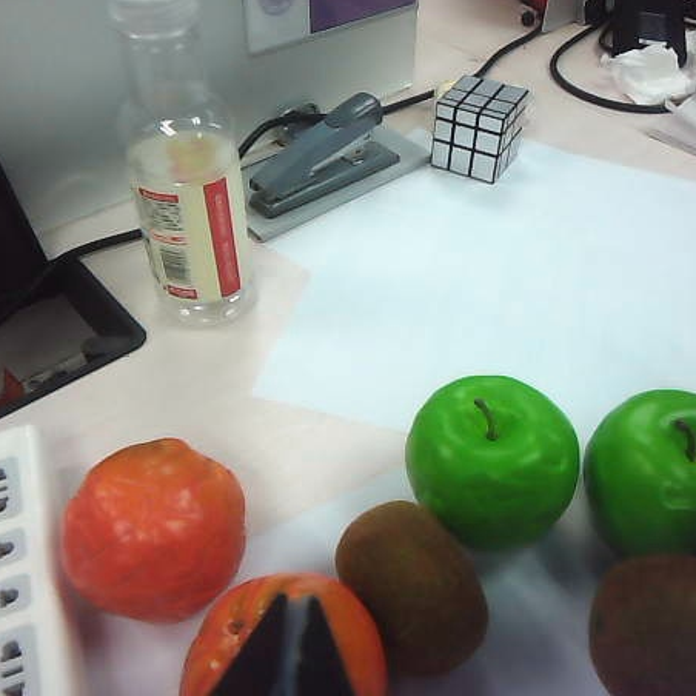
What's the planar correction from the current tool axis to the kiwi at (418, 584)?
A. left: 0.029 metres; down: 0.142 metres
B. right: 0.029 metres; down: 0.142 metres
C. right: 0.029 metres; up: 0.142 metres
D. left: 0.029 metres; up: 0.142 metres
B. right: 0.029 metres; down: 0.142 metres
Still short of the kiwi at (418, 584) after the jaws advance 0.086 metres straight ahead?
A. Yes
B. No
A. Yes
